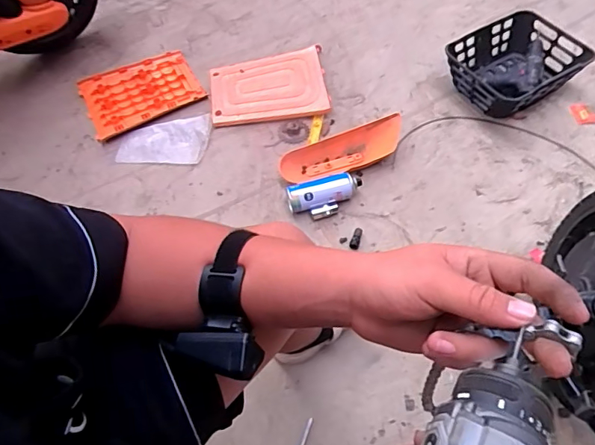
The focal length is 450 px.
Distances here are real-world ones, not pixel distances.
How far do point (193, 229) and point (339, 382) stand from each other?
25.12 inches

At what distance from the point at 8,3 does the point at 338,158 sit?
3.151 feet

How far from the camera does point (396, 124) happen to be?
1.235m

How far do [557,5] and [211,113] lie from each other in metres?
1.284

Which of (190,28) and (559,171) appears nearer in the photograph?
(559,171)

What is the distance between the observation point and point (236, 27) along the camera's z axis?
5.116 feet

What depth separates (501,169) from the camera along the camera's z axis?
3.962 feet

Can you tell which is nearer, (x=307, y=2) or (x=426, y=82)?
(x=426, y=82)

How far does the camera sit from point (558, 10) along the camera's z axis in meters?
1.588

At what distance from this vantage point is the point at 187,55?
149.6 cm

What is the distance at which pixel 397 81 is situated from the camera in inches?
55.00

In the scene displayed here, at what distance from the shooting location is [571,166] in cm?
120.4

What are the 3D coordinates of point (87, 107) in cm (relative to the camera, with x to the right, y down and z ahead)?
(-62.0, -34.1, 134.0)

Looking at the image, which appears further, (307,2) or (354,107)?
(307,2)

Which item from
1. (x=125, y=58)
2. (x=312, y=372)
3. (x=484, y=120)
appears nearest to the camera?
(x=312, y=372)

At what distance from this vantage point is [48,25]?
4.190 ft

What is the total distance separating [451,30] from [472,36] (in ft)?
0.611

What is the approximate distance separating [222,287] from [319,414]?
621 millimetres

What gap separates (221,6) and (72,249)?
1.514m

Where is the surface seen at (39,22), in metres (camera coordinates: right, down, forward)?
(-0.717, -0.557, 1.258)

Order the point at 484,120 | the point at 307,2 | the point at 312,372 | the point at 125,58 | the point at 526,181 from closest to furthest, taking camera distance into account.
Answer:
the point at 312,372, the point at 526,181, the point at 484,120, the point at 125,58, the point at 307,2

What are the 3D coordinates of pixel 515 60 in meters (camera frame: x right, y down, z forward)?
(0.684, -0.508, 1.422)

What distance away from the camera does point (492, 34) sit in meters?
1.385
